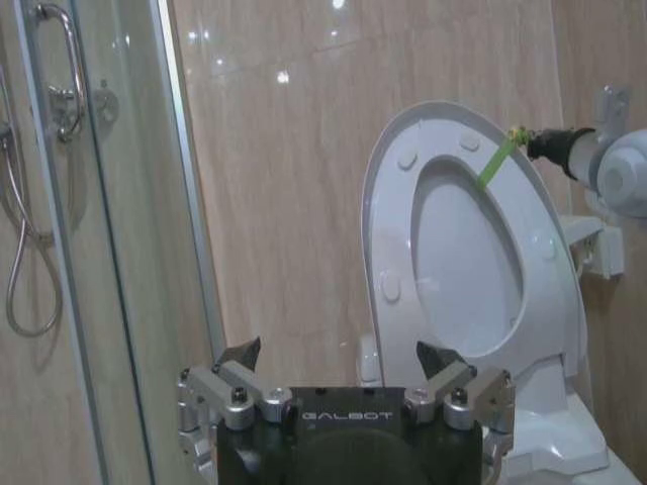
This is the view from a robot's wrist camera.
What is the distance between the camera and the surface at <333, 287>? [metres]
Roughly 0.973 metres
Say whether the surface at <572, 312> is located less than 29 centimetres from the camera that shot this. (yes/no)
No
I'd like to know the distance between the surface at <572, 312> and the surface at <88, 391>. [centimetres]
Roughly 86.6 centimetres
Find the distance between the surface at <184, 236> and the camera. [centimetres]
Roughly 91.5 centimetres
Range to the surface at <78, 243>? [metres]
Roughly 0.559 metres
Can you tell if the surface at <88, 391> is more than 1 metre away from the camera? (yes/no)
No
